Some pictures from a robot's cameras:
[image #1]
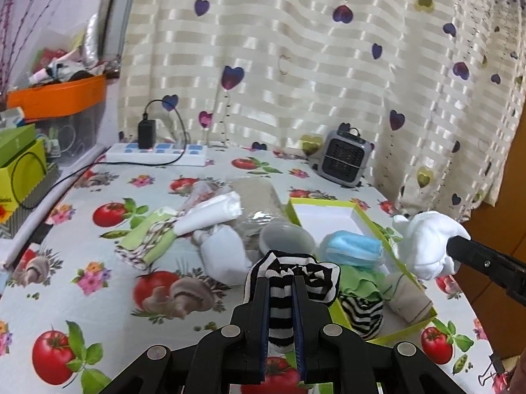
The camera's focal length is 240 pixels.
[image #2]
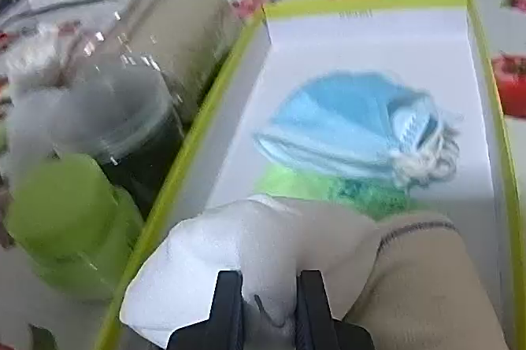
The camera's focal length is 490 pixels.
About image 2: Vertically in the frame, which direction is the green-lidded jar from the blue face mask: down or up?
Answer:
down
